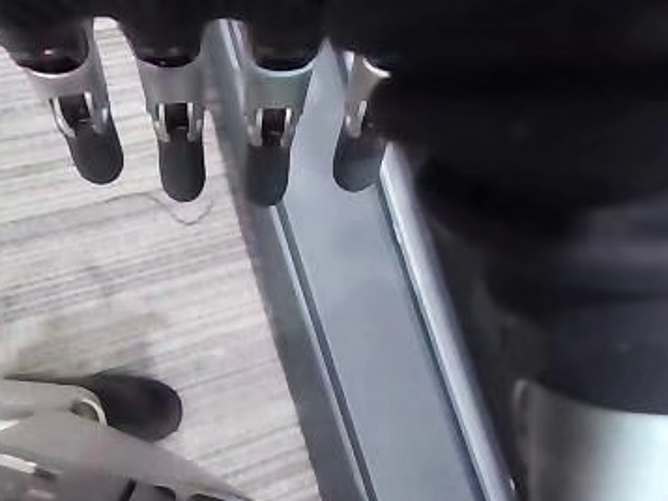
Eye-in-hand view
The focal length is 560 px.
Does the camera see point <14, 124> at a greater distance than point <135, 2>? Yep
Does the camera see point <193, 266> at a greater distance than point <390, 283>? Yep
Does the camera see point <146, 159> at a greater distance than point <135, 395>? Yep
